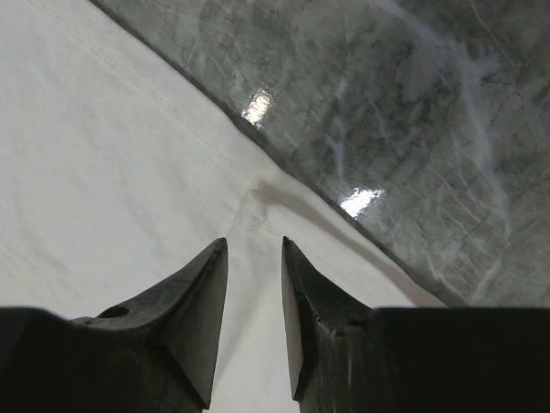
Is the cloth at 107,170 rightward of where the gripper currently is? Nope.
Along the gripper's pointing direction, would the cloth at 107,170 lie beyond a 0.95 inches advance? Yep.
